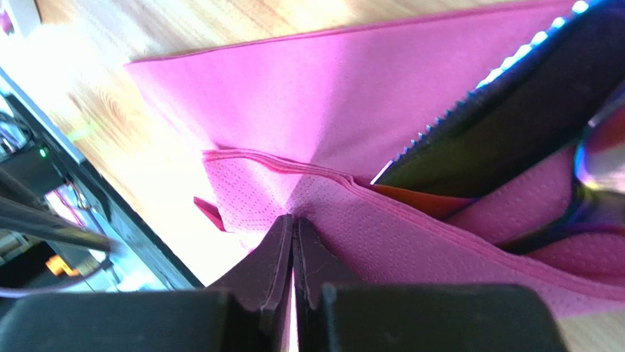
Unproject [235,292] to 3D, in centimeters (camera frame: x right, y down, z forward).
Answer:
(-1.6, 2.4, 7.4)

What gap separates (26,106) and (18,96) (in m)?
0.01

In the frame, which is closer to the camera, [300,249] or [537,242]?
[537,242]

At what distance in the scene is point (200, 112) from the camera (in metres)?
0.15

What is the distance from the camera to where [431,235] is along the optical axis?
0.10 meters

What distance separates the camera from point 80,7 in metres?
0.17

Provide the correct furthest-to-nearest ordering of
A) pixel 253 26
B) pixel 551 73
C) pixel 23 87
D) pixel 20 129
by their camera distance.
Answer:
pixel 20 129 > pixel 23 87 > pixel 253 26 > pixel 551 73

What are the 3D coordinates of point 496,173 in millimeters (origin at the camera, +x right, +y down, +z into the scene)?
(40, -1, 79)

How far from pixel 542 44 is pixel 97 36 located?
0.20m

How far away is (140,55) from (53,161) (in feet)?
1.16

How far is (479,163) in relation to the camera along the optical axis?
0.08 m

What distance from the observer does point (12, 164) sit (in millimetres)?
400

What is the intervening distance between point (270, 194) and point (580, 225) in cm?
10.1

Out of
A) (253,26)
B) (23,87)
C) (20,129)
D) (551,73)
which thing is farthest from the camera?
(20,129)

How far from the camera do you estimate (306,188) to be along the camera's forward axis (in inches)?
4.96

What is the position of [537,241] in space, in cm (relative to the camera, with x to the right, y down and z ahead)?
(4.9, 1.4, 8.0)

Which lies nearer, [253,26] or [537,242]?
[537,242]

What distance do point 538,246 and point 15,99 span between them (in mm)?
565

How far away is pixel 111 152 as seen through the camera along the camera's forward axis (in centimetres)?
29.0

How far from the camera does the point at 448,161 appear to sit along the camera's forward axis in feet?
0.28

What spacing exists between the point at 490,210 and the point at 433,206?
0.045 ft

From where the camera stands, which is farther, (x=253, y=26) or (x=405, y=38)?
(x=253, y=26)

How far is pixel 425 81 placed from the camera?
81 mm
